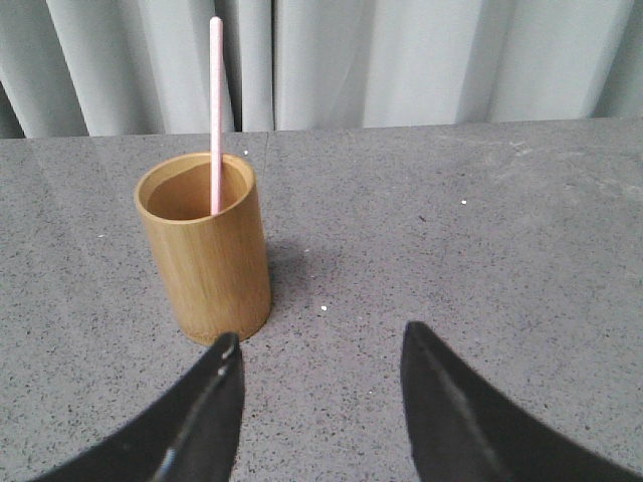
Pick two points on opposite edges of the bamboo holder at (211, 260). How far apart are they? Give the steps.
Physical size ≈ 7.5 cm
Opposite edges: (152, 255), (263, 240)
Apparent size = √((263 - 152)² + (255 - 240)²) = 112 px
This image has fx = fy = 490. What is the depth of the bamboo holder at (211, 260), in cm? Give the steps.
Distance = focal length × physical size / apparent size = 490 × 7.5 / 112 = 32.8 cm
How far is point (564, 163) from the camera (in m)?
0.573
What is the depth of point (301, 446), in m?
0.326
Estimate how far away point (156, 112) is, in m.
0.667
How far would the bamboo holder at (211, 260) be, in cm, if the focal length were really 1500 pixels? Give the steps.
Distance = focal length × physical size / apparent size = 1500 × 7.5 / 112 = 100.4 cm
